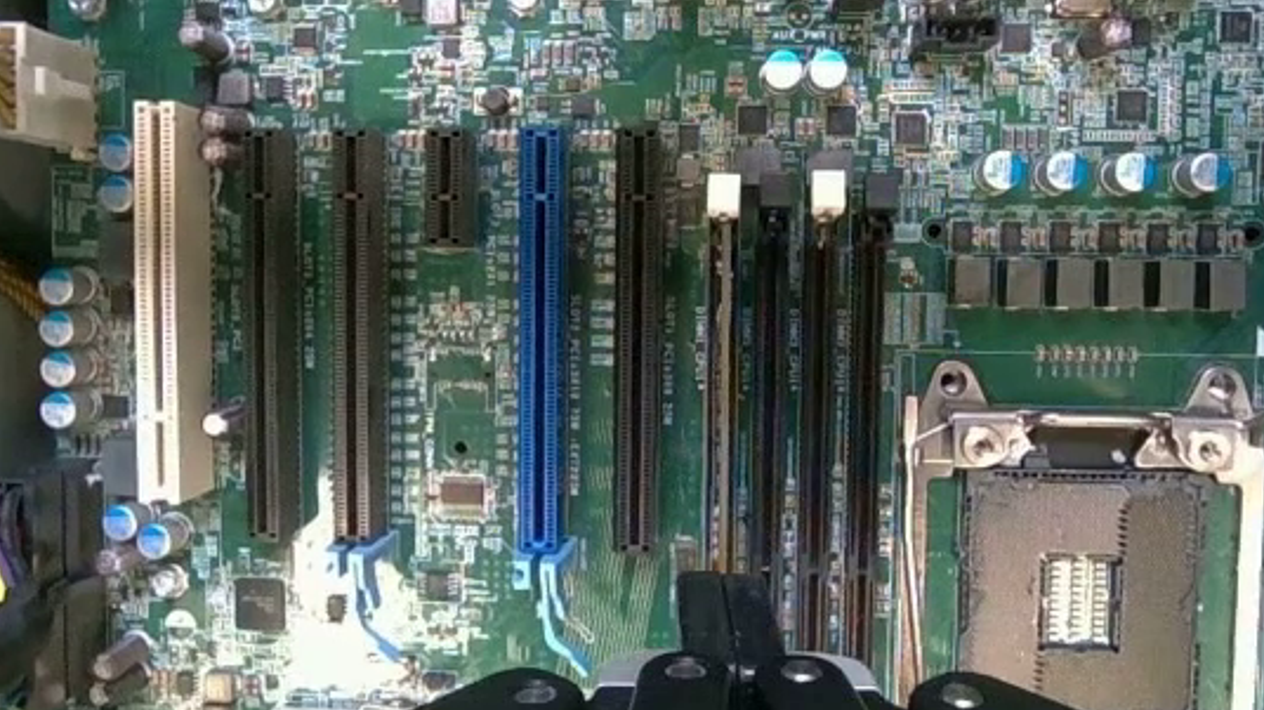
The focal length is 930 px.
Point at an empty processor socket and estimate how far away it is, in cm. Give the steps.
Pixel: (1083, 555)
Opposite edges: (963, 591), (1201, 602)
Size in the image = √((1201 - 963)² + (602 - 591)²) = 238 px
Real size ≈ 5.1 cm
Distance from the camera = focal length × real size / size in the image = 930 × 5.1 / 238 = 19.9 cm
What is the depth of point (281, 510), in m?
0.204
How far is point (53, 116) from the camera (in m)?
0.195
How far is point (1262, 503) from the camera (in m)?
0.196
